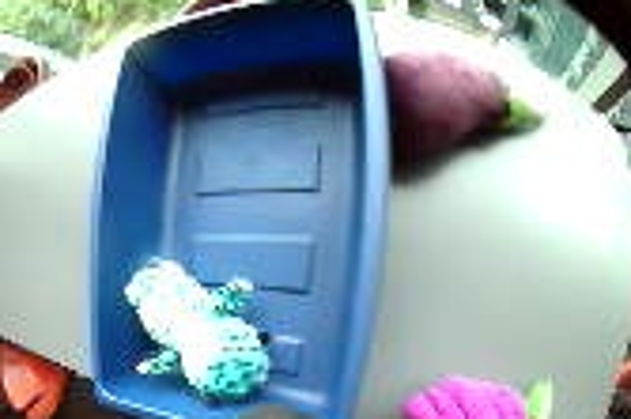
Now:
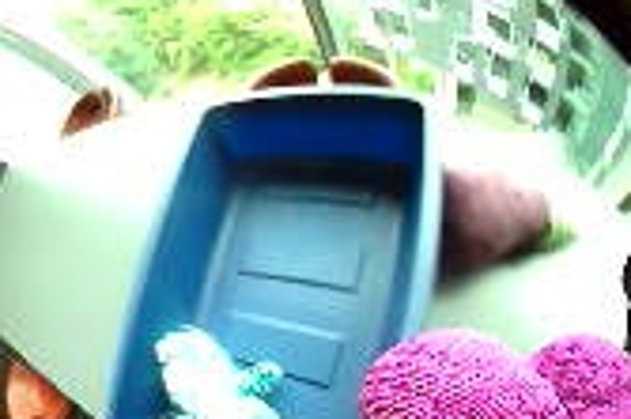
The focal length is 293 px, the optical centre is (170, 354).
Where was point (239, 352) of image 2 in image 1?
[209, 276]
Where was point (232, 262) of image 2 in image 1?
[187, 188]
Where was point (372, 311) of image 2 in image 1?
[338, 206]
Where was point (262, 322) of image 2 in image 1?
[228, 241]
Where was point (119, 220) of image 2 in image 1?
[66, 176]
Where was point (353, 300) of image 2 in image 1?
[316, 199]
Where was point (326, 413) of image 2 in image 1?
[308, 317]
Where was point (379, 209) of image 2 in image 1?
[328, 106]
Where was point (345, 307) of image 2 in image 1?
[310, 208]
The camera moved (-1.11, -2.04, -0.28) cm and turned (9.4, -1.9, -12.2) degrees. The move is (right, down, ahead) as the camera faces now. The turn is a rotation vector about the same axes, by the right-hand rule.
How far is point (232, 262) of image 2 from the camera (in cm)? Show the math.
Match in image 1: (187, 188)
Lens distortion: too large to triangulate
Depth by eye ≈ 35.0 cm
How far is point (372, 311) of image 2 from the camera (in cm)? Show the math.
Match in image 1: (338, 206)
Lens distortion: too large to triangulate
Depth by eye ≈ 25.4 cm
